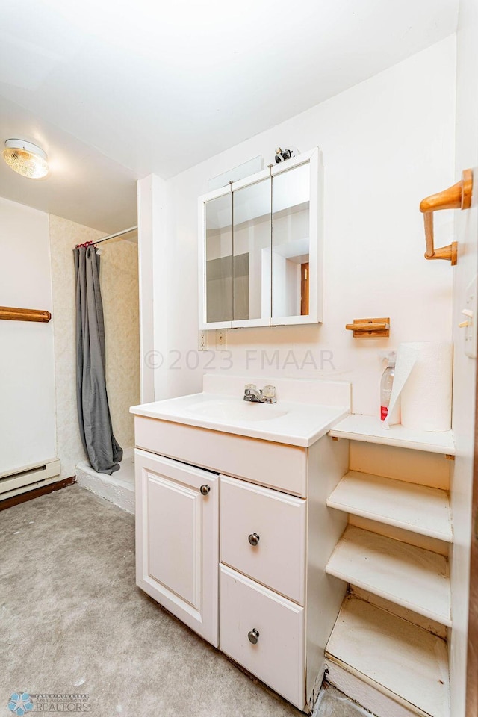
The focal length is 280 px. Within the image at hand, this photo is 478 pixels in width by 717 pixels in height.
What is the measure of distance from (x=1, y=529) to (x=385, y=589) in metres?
2.06

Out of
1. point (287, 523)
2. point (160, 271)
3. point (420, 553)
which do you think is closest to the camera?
point (287, 523)

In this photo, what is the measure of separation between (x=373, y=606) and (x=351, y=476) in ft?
1.62

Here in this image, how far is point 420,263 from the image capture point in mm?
1006

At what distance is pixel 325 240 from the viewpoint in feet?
3.96

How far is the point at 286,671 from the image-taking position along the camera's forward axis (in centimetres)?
79

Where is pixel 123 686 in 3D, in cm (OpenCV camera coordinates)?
(-36, 102, 88)

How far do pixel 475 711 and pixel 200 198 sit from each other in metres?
1.79

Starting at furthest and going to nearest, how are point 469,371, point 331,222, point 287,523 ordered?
point 331,222, point 287,523, point 469,371

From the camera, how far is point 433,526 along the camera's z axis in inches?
30.0

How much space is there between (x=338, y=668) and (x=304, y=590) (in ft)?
1.30

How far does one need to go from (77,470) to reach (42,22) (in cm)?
250

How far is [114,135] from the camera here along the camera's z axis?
4.49 feet

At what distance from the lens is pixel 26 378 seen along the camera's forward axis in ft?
6.68

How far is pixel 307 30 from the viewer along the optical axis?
0.93 meters

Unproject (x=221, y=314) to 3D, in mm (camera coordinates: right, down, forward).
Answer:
(-93, -231, 1482)

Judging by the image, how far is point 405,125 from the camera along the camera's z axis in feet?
3.37

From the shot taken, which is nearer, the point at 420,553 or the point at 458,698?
the point at 458,698

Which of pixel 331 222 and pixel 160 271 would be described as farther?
pixel 160 271

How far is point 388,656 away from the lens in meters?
0.89

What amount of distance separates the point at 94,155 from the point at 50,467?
2107 millimetres

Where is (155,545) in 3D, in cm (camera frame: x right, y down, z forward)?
(-33, 74, 110)

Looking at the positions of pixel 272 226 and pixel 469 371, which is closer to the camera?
pixel 469 371
